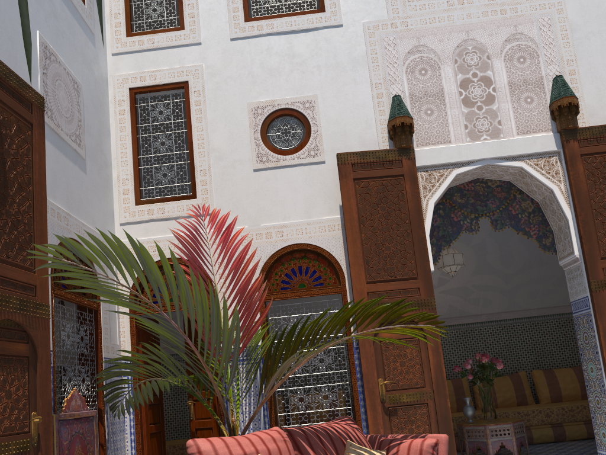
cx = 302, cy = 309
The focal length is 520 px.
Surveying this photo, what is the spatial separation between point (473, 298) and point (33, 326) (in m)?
4.82

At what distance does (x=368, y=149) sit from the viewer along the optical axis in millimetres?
3920

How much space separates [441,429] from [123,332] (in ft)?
7.74

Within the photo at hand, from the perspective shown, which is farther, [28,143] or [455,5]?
[455,5]

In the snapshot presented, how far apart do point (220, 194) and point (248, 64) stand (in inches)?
42.7

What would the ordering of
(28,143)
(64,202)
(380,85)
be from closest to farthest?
(28,143)
(64,202)
(380,85)

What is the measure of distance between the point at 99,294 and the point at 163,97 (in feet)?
16.1

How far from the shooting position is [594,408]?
375cm

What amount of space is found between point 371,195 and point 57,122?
2.11 metres

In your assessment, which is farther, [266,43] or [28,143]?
[266,43]

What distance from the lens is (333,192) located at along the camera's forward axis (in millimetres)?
3881

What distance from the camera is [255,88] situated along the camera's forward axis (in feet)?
13.3

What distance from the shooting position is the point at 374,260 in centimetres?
369

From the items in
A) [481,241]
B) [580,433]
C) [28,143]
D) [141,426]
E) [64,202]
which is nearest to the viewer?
[28,143]

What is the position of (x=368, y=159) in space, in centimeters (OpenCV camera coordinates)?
(48, -110, 380)

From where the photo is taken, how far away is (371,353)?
358cm

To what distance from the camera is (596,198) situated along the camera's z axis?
3710 mm

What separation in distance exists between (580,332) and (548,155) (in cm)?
133

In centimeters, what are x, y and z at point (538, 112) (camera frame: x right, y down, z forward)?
(176, -147, 389)

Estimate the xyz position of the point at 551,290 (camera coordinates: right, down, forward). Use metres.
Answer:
(2.87, -0.22, 5.98)

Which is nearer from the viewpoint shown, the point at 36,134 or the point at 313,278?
the point at 36,134

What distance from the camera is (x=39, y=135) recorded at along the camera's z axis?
270 centimetres

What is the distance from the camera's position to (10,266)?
2372 millimetres
